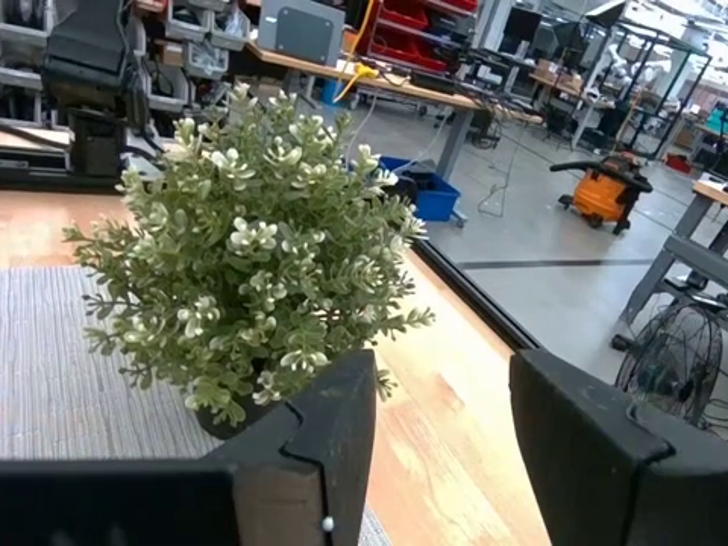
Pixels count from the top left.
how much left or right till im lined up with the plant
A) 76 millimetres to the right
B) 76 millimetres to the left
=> B
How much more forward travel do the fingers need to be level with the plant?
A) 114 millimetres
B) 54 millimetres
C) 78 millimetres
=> A
